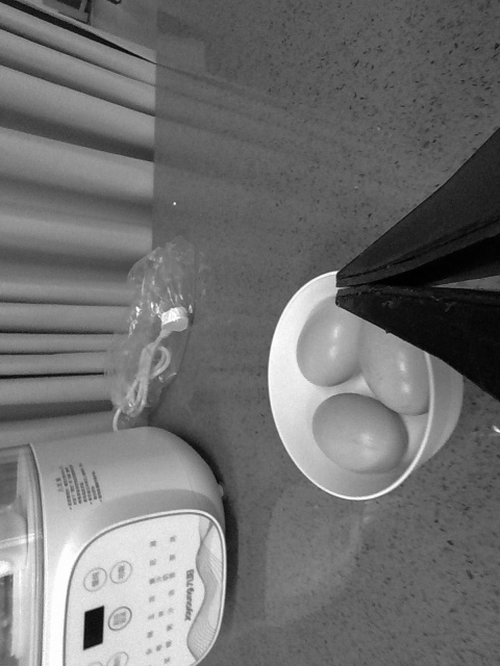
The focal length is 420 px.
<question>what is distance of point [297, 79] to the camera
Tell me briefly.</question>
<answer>Maybe 32.4 centimetres.</answer>
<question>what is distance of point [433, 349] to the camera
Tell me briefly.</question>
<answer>I'd say 6.8 centimetres.</answer>
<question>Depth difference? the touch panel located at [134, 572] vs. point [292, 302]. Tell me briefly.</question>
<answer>Around 7.2 centimetres, I think.</answer>
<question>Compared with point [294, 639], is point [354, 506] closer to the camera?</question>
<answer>Yep.</answer>
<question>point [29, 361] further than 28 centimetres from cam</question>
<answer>Yep.</answer>
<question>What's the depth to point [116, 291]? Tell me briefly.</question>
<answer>I'd estimate 59.1 centimetres.</answer>
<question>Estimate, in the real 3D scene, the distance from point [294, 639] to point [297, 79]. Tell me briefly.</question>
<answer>The distance is about 43.8 centimetres.</answer>
